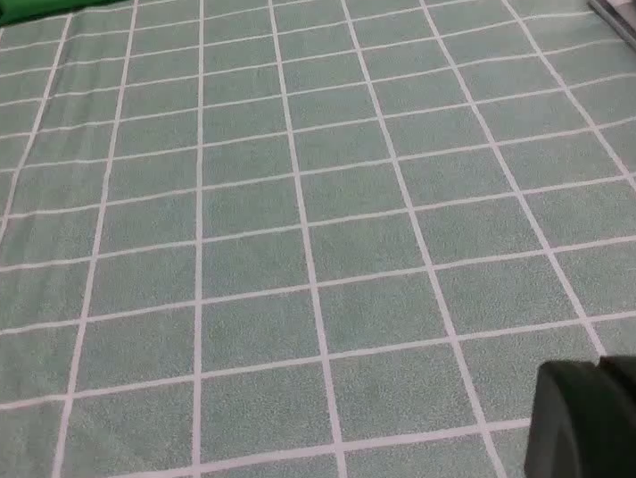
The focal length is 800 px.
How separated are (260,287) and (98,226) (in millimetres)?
98

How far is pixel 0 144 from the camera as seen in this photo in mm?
457

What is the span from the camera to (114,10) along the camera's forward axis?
58.1 centimetres

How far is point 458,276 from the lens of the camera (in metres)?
0.33

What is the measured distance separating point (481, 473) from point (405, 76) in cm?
25.2

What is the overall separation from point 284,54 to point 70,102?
13.3cm

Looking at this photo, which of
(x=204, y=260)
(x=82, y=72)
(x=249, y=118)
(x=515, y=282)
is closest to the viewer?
(x=515, y=282)

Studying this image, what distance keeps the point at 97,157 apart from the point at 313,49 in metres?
0.15

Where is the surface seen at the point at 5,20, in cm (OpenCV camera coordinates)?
(-23.0, -16.1, 58.5)

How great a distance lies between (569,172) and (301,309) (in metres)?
0.14

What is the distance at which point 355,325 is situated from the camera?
31.2 centimetres

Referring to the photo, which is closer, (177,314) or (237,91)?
(177,314)

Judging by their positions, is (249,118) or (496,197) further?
(249,118)

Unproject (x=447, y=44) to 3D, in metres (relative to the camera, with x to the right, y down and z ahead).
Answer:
(0.075, -0.113, 0.470)

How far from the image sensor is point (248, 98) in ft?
1.50

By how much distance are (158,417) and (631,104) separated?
267 mm

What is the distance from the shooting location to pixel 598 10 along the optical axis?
469 millimetres

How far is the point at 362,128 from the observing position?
416mm

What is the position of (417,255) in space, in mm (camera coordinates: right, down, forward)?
(42, 7, 338)

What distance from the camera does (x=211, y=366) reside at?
0.31m

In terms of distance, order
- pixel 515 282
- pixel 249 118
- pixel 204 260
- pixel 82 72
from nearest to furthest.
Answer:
pixel 515 282 → pixel 204 260 → pixel 249 118 → pixel 82 72

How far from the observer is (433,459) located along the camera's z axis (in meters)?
0.26

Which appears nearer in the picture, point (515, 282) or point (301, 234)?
point (515, 282)
